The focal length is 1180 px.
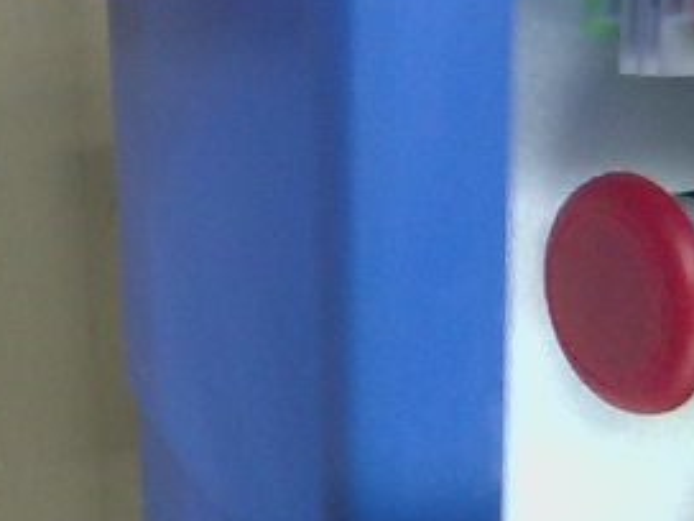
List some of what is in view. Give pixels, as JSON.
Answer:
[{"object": "red mushroom button", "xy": [631, 289]}]

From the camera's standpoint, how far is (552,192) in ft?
0.844

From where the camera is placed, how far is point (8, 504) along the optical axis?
0.968 feet

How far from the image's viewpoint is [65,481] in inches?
11.72

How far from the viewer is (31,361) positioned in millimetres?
291
